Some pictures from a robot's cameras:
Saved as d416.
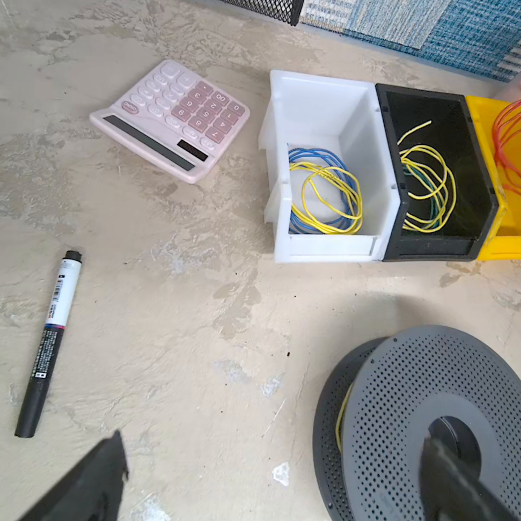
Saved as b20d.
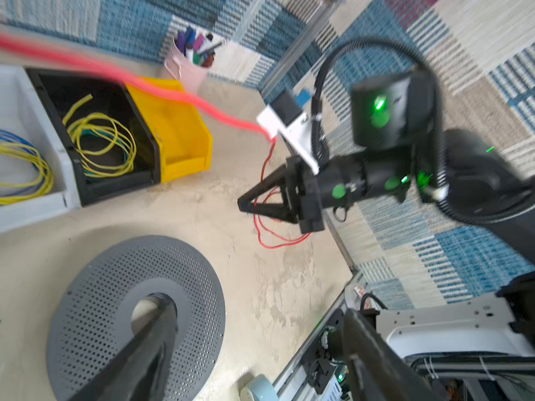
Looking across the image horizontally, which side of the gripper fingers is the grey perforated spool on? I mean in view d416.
right
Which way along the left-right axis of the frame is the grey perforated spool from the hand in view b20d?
left
